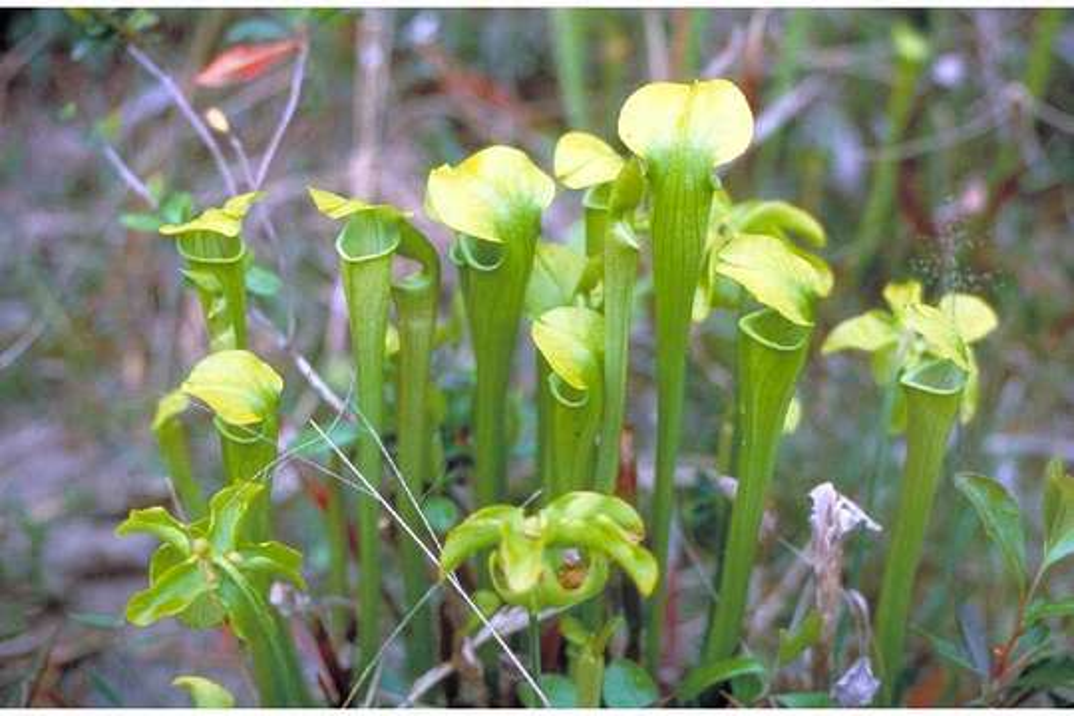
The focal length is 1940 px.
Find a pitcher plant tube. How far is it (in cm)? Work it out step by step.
Location: (679, 251)
Endpoints: (651, 665), (687, 84)
Size in the image = sqrt((687 - 651)^2 + (665 - 84)^2) = 582 px
Actual size: about 27.1 cm
Depth = focal length * actual size / size in the image = 1940 * 27.1 / 582 = 90.3 cm
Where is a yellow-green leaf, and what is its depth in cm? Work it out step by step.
Location: (687, 120)
Endpoints: (619, 118), (752, 122)
Size in the image = sqrt((752 - 619)^2 + (122 - 118)^2) = 133 px
Actual size: about 6.2 cm
Depth = focal length * actual size / size in the image = 1940 * 6.2 / 133 = 90.4 cm
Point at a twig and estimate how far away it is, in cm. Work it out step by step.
Location: (470, 649)
Endpoints: (400, 705), (559, 609)
Size in the image = sqrt((559 - 400)^2 + (705 - 609)^2) = 186 px
Actual size: about 9.6 cm
Depth = focal length * actual size / size in the image = 1940 * 9.6 / 186 = 100.1 cm
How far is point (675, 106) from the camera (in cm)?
90.3
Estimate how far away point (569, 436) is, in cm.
95.3
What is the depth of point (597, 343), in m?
0.94
